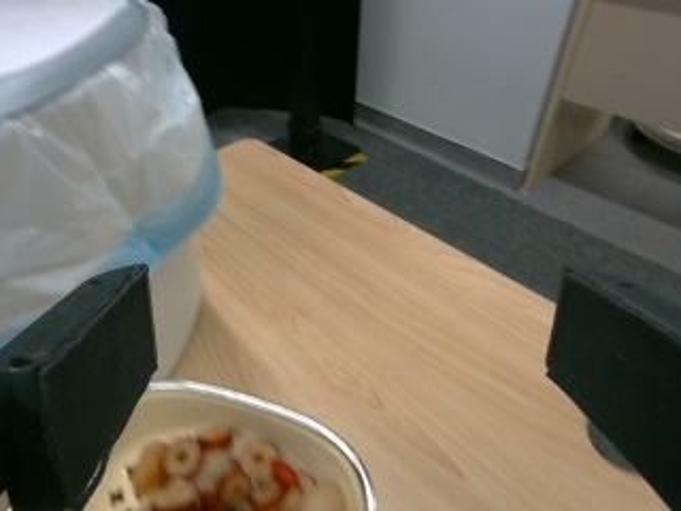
The distance from the camera to the surface at (294, 228) minus the distance to the surface at (437, 309) comes out to 84 millimeters.
The distance from the camera to the bowl at (328, 441) minus the distance to the surface at (133, 345) comes out to 118 millimeters.
The distance from the camera to the surface at (409, 471) minus the distance to the surface at (258, 441) comes out to 101 millimeters.
The distance from the camera to the surface at (362, 147) minus the distance to the surface at (137, 188) comes out to 1567 millimeters.
From the viewpoint of this photo, the bin at (20, 213) is 196 millimeters away.
Straight-line distance, the bowl at (328, 441) to the bin at (20, 213): 170 millimeters.
